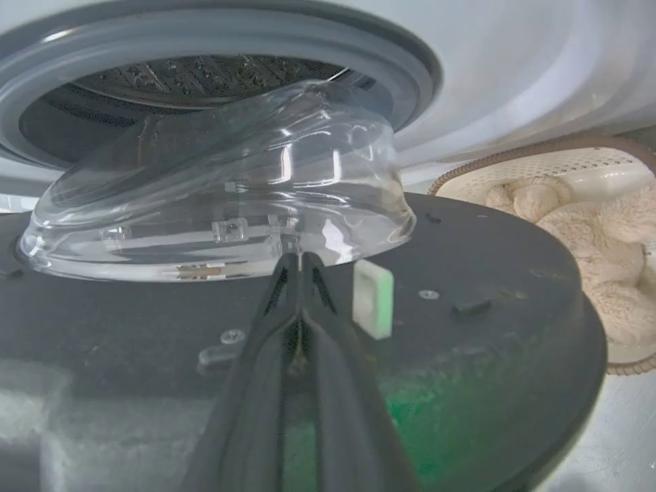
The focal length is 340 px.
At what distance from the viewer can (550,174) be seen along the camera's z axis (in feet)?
1.422

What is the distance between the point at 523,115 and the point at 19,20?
0.304m

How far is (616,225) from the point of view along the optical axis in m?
0.396

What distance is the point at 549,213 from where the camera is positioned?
44.2cm

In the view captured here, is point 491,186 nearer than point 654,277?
No

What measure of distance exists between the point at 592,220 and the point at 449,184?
165 millimetres

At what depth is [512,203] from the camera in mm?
504

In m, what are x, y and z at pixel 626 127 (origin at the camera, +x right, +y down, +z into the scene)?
(0.271, -0.108, 0.323)

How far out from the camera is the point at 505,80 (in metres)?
0.207

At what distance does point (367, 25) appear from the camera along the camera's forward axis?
0.138 metres

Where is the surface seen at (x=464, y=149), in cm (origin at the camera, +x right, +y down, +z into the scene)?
(14.1, -10.2, 36.6)

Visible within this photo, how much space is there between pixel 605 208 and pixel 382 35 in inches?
15.36

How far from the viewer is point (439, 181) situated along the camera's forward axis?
0.491m

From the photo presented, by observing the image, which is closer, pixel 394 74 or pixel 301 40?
pixel 301 40

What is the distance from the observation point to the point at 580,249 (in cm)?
39.8

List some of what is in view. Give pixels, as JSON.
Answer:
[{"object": "steel drum", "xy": [197, 72]}]

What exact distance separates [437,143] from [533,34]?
200 millimetres
